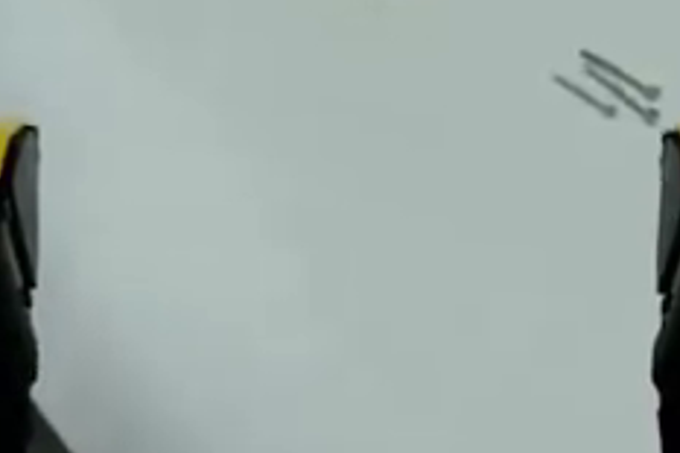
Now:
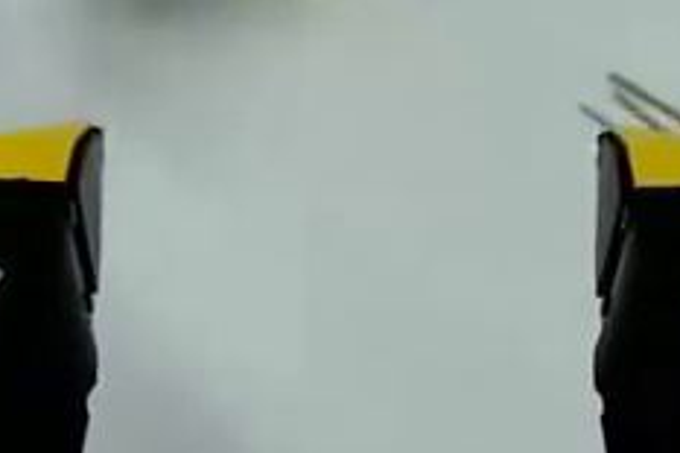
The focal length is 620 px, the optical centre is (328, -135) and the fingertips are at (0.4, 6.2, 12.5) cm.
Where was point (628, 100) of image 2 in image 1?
[600, 74]
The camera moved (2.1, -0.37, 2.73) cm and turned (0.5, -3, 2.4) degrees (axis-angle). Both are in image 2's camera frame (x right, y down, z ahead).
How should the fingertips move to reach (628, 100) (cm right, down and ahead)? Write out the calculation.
In image 1: (600, 74)
Lens distortion: too large to triangulate
Estimated depth ≈ 24.8 cm
Right of the camera ≈ 13.9 cm
Down from the camera ≈ 10.9 cm
From the fingertips = (right, down, depth) - fingertips = (13.9, 10.9, 24.8) - (0.4, 6.2, 12.5) = (13.5, 4.7, 12.3) cm
If I closed now, would that point be between the fingertips? no
